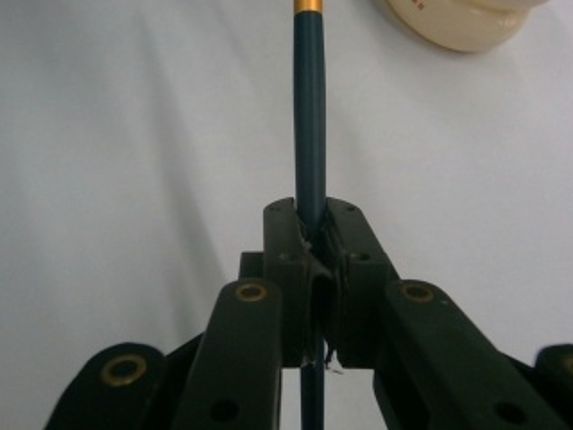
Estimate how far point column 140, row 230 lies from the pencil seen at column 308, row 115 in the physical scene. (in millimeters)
90 mm
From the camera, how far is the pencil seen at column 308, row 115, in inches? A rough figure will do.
4 in
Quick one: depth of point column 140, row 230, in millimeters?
152 mm
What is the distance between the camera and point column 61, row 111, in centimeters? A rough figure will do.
16 cm
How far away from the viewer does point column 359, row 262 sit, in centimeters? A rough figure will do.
8 cm
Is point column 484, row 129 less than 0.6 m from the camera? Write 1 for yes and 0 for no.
1
